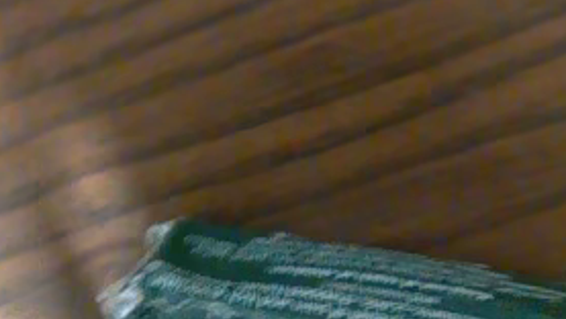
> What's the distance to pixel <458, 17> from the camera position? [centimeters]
8.6 centimeters
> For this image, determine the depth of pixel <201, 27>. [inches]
3.6 inches
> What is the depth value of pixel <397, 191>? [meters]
0.094 meters
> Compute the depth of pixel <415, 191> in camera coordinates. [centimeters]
9.3 centimeters
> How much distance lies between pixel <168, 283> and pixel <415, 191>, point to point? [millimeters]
36 millimeters
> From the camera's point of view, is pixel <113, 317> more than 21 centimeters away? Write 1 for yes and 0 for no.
0
